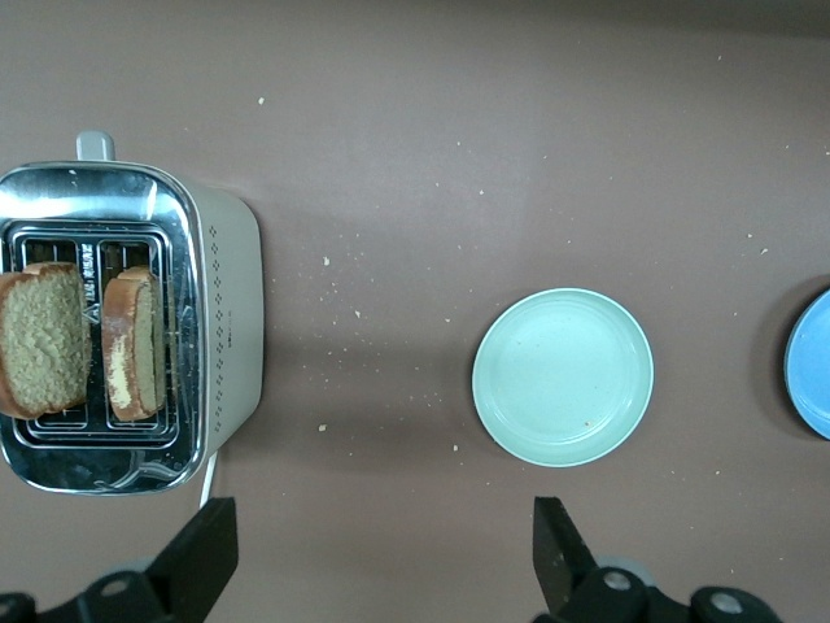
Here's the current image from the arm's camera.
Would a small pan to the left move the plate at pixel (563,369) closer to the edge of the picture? yes
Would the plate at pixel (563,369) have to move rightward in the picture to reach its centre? no
